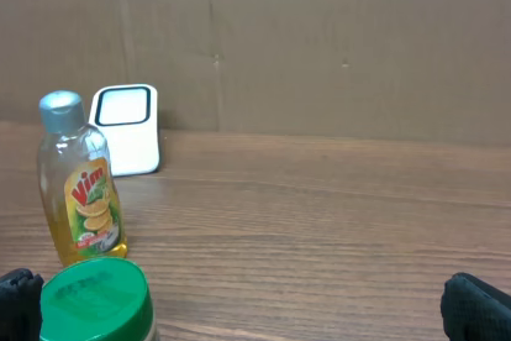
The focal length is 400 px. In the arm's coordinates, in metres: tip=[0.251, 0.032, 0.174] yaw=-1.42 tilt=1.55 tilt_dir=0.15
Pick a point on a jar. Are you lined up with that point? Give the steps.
Jar: pixel (98, 336)
Where the gripper would land, going straight down: below the picture
Error right in the picture ≈ -0.082 m
Error up in the picture ≈ 0.072 m
Picture right, in the arm's axes = (cos(yaw), sin(yaw)) = (cos(-1.42), sin(-1.42)) = (0.150, -0.989)
Picture up, in the arm's axes = (-sin(yaw), cos(yaw)) = (0.989, 0.150)
Move = error right × picture right + error up × picture up = -0.082 × (0.150, -0.989) + 0.072 × (0.989, 0.150) = (0.059, 0.092) m
New position = tip + move = (0.251, 0.032) + (0.059, 0.092) = (0.310, 0.124) m
Distance to move = √(0.059² + 0.092²) = 0.109 m
Lined up (within 0.02 m)? 0.109 ≥ 0.02, so no
